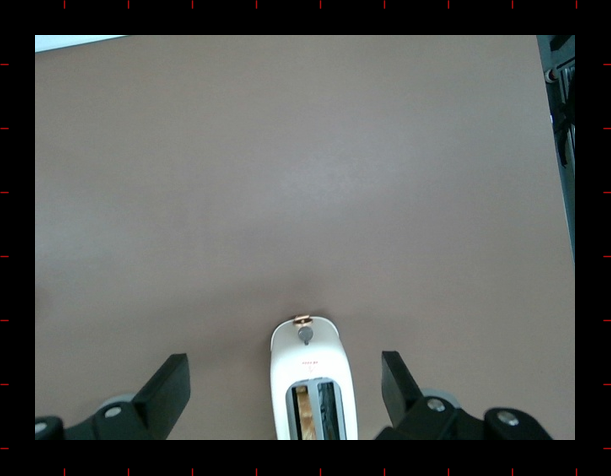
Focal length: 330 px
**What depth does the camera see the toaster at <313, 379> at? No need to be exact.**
52 cm from the camera.

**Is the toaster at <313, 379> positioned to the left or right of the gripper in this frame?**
From what I can see, right.

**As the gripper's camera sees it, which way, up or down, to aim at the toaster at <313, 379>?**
Down, in the camera frame.

